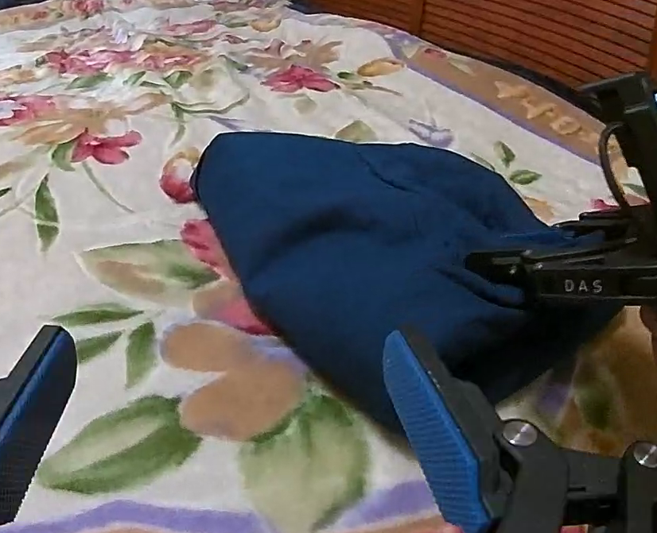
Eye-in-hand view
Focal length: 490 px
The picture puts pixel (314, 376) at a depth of 0.299 m.
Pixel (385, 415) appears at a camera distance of 0.265 m.
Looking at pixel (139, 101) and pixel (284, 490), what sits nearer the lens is pixel (284, 490).
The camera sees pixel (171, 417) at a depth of 0.256 m.
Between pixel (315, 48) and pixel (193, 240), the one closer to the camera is pixel (193, 240).
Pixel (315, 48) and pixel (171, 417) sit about 0.878 m from each other.
